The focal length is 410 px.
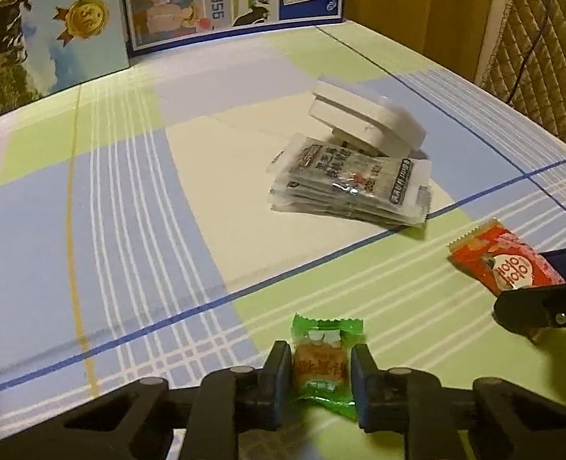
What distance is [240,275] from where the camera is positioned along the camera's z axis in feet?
0.66

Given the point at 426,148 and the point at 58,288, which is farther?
the point at 426,148

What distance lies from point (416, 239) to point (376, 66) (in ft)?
0.81

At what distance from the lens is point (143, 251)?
0.705 ft

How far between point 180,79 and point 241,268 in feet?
0.83

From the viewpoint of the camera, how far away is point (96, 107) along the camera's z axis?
0.34 meters

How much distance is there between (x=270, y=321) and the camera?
7.19 inches

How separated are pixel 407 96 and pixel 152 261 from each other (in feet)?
0.85

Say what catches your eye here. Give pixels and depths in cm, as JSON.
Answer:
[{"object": "green candy", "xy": [326, 363], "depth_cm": 14.2}]

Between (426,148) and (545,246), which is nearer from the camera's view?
(545,246)

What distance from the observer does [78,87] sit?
38.6cm

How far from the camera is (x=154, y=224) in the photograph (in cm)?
22.9

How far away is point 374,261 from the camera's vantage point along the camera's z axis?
0.677 ft

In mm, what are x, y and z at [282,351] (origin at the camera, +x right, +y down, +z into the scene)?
(-1, 41, 136)

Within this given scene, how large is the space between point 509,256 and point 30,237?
0.899 ft

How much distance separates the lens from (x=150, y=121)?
1.039 feet

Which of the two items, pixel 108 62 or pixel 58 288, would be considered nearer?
pixel 58 288

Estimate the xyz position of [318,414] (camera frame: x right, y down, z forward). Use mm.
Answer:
(13, 71, 148)
